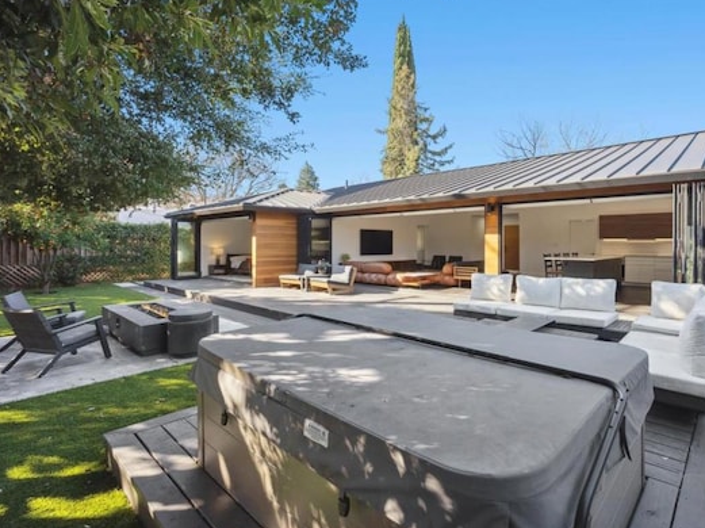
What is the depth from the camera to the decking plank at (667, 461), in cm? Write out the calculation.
Edge pixels: (644, 455), (684, 466)
True span across the view ≈ 26.9 cm
Span in the image = √((684 - 644)² + (466 - 455)²) = 41 px
Focal length ≈ 420 px
Distance = focal length · true span / span in the image = 420 · 26.9 / 41 = 275.6 cm
